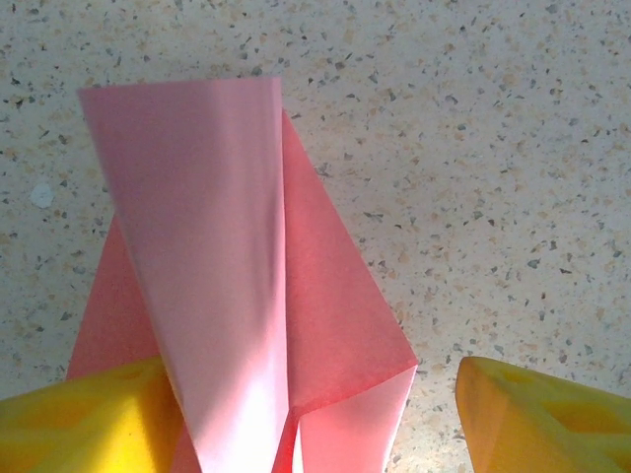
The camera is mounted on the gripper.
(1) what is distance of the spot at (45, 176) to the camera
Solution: 5.0 in
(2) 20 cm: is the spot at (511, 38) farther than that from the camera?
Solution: no
